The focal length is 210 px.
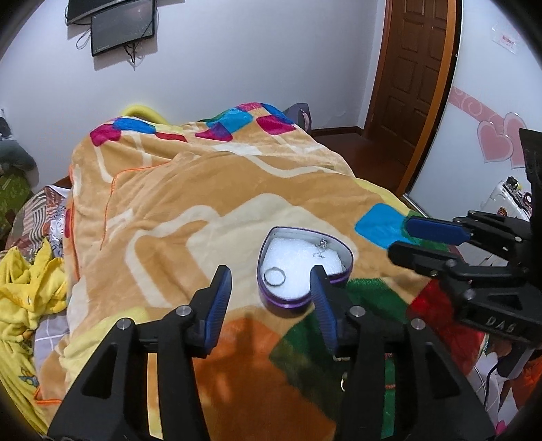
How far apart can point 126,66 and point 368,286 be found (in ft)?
4.801

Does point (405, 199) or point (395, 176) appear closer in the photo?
point (405, 199)

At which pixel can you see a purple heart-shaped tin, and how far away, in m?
(301, 300), 0.172 m

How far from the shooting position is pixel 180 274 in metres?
0.215

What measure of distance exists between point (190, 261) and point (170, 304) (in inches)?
2.29

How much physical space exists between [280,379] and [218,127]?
0.719m

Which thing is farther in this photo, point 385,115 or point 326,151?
point 385,115

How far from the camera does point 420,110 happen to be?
1.247 meters

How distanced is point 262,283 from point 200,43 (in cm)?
138.8

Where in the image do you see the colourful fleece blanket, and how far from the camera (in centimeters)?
[202, 188], 29.1 centimeters

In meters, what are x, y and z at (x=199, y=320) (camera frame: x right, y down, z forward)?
(-0.028, 0.039, 0.072)

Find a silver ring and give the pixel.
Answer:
(274,276)

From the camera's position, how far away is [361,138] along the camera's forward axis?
197.5 cm

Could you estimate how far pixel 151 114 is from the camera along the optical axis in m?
1.034

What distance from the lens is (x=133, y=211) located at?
1.009 feet

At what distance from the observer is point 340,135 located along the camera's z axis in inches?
77.38

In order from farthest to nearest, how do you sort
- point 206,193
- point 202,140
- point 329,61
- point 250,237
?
point 329,61 > point 202,140 > point 206,193 > point 250,237

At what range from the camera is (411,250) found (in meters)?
0.112

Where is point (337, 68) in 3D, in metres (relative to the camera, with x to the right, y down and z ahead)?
(0.572, -1.302, 1.404)

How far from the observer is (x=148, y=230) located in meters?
0.248

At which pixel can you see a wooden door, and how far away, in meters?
(414,66), 1.079 meters

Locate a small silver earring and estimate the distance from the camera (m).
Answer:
(321,247), 0.235 m
